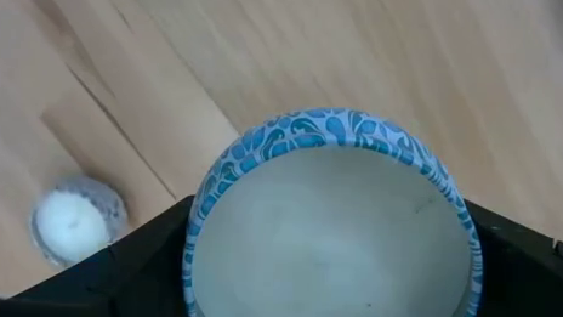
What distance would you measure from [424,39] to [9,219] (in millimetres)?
338

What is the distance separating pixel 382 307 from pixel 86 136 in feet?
0.900

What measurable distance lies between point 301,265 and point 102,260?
37 millimetres

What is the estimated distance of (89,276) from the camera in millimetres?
65

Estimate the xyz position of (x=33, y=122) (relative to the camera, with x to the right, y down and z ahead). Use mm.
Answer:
(-186, -27, 297)

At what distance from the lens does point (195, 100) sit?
28.2 centimetres

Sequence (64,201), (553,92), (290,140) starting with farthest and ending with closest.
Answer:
(64,201) → (553,92) → (290,140)

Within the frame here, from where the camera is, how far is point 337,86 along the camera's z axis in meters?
0.128

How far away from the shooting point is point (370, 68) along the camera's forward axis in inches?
4.94

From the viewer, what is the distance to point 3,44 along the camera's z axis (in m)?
0.285

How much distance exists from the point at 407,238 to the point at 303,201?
22mm

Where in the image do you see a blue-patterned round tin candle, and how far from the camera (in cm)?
[331, 254], 8.0 cm

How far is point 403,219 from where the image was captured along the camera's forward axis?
0.249 ft

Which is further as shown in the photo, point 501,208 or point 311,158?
point 501,208

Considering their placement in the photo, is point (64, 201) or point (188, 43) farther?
point (64, 201)

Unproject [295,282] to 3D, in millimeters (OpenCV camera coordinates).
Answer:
(3, 26, 82)

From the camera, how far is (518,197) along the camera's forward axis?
131 mm

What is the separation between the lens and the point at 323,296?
83 mm
